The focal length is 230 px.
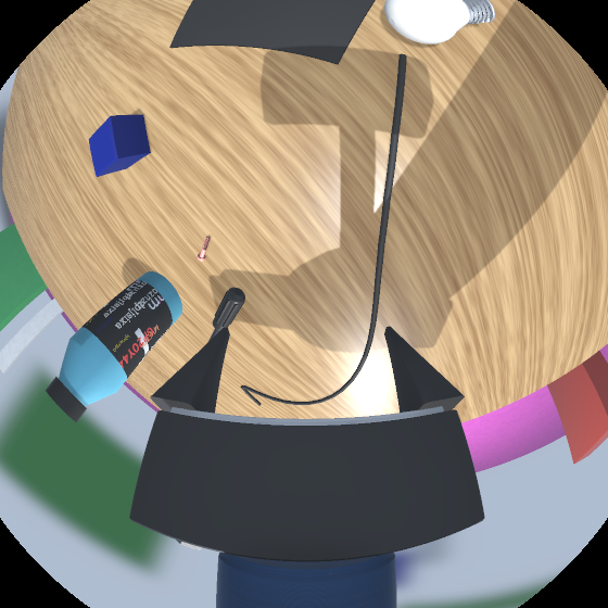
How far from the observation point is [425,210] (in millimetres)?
96

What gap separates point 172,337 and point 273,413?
5.54 inches

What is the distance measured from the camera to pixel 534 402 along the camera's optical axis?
119.0 centimetres

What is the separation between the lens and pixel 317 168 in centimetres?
9.8

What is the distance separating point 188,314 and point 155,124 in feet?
0.490

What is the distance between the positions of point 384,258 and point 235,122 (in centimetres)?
10.8

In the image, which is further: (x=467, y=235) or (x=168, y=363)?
(x=168, y=363)

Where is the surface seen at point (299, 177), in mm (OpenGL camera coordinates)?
(-2, 62, -102)

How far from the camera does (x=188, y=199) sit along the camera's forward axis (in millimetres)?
120

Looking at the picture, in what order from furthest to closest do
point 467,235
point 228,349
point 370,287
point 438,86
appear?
point 228,349, point 370,287, point 467,235, point 438,86

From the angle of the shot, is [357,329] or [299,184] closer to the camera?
[299,184]

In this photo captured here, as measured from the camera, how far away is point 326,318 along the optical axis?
149 millimetres

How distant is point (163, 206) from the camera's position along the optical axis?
0.412 feet

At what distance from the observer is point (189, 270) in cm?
15.2

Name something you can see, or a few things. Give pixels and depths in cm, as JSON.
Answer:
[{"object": "screwdriver", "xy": [228, 309], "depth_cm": 14.6}, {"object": "cube", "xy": [118, 143], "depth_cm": 7.8}, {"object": "bottle", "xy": [114, 343], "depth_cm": 11.0}, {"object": "bolt", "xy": [203, 250], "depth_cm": 13.4}]

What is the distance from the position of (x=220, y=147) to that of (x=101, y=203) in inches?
5.36

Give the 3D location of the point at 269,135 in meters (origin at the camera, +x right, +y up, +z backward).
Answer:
(-0.017, 0.082, -0.091)

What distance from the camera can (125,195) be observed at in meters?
0.125
